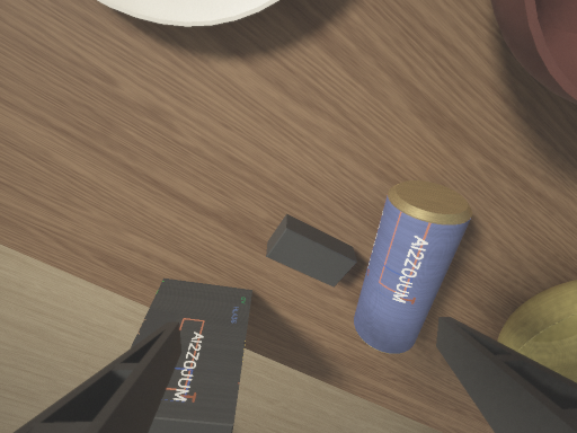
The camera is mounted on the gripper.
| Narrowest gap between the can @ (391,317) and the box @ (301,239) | 0.9 cm |
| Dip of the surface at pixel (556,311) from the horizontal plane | 85 degrees |
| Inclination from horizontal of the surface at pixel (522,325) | 79 degrees |
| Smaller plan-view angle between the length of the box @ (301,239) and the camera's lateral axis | 30 degrees |
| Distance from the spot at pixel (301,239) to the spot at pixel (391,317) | 8.8 cm |
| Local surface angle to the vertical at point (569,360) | 49 degrees |
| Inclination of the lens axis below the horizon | 57 degrees |
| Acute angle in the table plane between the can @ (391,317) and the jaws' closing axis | 86 degrees |
